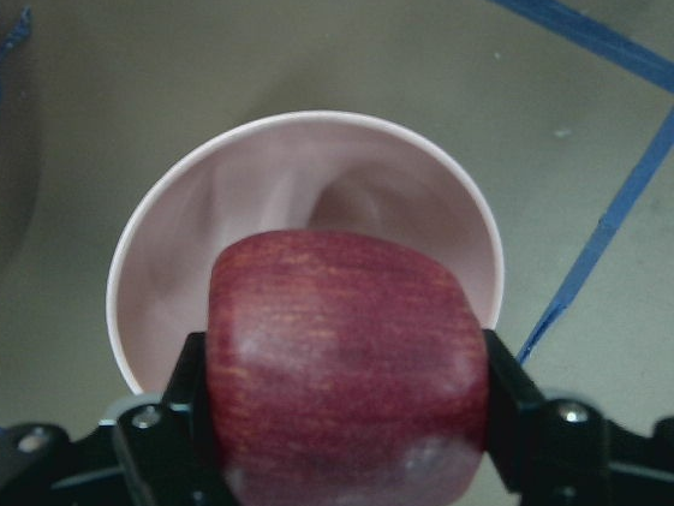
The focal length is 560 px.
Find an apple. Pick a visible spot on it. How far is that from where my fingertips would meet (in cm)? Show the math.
Where the fingertips would meet: pixel (339, 360), depth ~ 15.9 cm
Apple: pixel (346, 355), depth ~ 11.9 cm
Ahead = object depth - fingertip depth = 11.9 - 15.9 = -4.0 cm
Right of the fingertips ~ -0.1 cm
Down from the fingertips ~ -1.1 cm
Total distance = sqrt(ahead**2 + right**2 + down**2) = sqrt((-4.0)**2 + (-0.1)**2 + (-1.1)**2) = 4.1 cm
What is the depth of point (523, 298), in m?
0.245
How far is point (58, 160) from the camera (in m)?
0.196
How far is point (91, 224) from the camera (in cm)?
20.6
